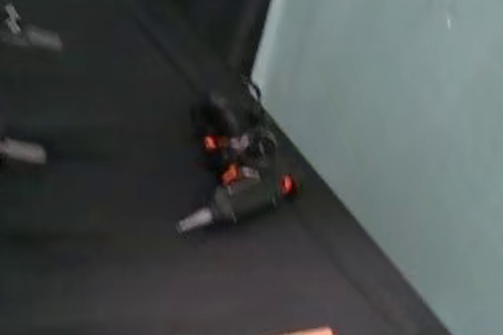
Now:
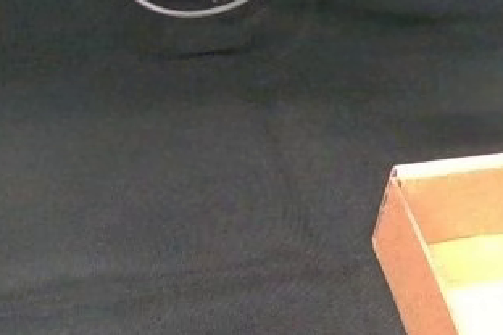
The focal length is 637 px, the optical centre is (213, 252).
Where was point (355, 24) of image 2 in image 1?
out of view
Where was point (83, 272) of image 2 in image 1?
out of view
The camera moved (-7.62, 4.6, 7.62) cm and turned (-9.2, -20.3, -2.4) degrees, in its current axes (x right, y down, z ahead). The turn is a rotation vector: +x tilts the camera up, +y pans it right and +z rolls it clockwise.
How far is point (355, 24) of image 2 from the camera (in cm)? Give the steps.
In image 1: out of view, so can't triangulate
Depth ≈ 32.9 cm
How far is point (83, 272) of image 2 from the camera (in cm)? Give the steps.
In image 1: out of view, so can't triangulate
Depth ≈ 23.6 cm
